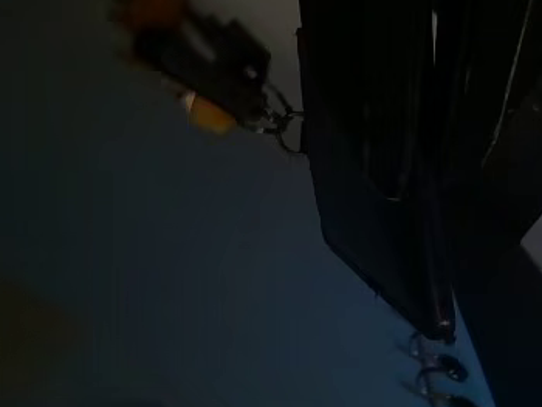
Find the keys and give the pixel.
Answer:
[197,53]

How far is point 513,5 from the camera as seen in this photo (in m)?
0.068

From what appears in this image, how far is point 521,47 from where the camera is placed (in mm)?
71

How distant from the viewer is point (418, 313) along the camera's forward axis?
96 mm

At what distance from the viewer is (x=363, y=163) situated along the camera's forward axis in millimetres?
85

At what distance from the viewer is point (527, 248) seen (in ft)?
3.033

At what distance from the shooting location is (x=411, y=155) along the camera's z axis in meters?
0.084
